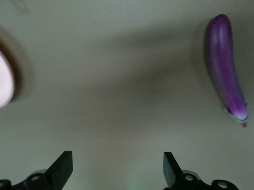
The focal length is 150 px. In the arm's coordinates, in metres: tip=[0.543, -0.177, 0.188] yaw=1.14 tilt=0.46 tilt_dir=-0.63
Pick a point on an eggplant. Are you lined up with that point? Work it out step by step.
Eggplant: pixel (228, 67)
Going straight down, the gripper lands at: (131, 79)
Error right in the picture ≈ 0.175 m
Error up in the picture ≈ 0.040 m
Picture right, in the arm's axes = (cos(yaw), sin(yaw)) = (cos(1.14), sin(1.14)) = (0.418, 0.909)
Picture up, in the arm's axes = (-sin(yaw), cos(yaw)) = (-0.909, 0.418)
Move = error right × picture right + error up × picture up = 0.175 × (0.418, 0.909) + 0.040 × (-0.909, 0.418) = (0.037, 0.176) m
New position = tip + move = (0.543, -0.177) + (0.037, 0.176) = (0.580, -0.001) m
Length of the move = √(0.037² + 0.176²) = 0.180 m
Lined up (within 0.02 m)? 0.180 ≥ 0.02, so no
